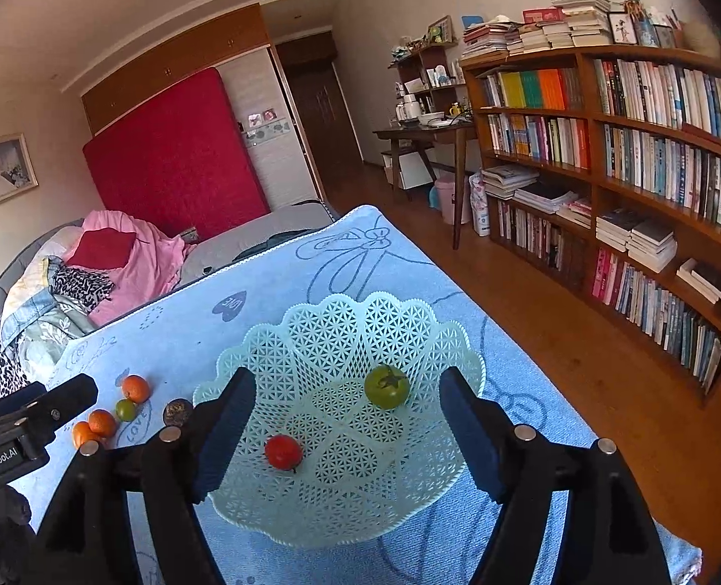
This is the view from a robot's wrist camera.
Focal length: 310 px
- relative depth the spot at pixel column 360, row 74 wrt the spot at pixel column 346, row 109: -4.4 feet
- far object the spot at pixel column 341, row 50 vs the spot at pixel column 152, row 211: The spot at pixel column 341, row 50
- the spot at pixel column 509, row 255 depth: 5.4 feet
